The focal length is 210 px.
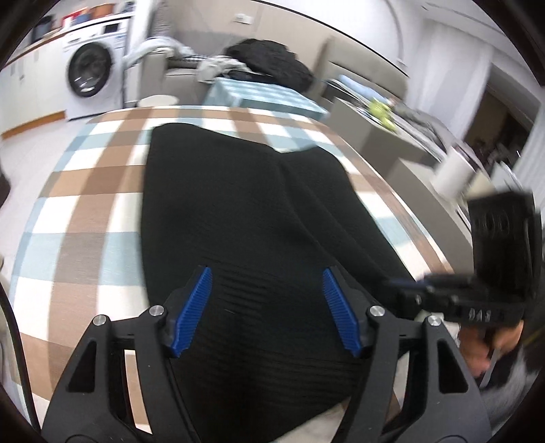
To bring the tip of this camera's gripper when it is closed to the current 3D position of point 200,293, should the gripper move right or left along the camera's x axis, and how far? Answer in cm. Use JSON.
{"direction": "left", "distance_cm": 3.3}

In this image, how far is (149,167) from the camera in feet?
0.93

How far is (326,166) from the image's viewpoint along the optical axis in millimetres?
420

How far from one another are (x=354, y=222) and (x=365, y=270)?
0.09 m

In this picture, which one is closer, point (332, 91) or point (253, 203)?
point (253, 203)

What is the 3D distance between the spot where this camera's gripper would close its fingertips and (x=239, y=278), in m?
0.08

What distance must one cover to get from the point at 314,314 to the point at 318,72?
306.8cm

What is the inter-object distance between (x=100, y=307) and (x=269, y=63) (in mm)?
2152

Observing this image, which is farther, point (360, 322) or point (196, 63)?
point (196, 63)

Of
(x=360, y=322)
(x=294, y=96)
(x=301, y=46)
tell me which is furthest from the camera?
(x=301, y=46)

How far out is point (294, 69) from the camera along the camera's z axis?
1663 mm

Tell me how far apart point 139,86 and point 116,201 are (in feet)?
6.23

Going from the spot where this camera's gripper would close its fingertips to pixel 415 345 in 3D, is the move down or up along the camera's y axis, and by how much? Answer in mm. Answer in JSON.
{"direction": "down", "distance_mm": 19}

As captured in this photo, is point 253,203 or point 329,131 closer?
point 253,203

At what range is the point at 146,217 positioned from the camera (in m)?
0.22

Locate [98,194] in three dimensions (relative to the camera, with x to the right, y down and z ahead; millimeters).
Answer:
(-253, -27, 238)

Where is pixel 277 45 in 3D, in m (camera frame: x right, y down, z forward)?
(0.114, -1.802, 1.704)

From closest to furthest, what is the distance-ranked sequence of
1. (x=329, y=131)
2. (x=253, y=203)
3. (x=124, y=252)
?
(x=124, y=252) → (x=253, y=203) → (x=329, y=131)

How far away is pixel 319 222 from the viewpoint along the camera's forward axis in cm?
28.7

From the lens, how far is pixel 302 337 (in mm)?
173

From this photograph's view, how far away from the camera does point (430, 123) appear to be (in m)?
2.14

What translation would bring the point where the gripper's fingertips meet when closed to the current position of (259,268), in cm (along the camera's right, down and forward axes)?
(-0.7, 2.4, 8.7)

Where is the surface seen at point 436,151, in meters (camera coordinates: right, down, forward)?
(1.559, -0.565, 1.381)

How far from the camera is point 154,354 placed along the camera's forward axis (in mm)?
47

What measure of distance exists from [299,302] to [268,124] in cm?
50.1

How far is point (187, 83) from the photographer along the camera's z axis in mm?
1515

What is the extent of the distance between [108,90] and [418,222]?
8.193ft
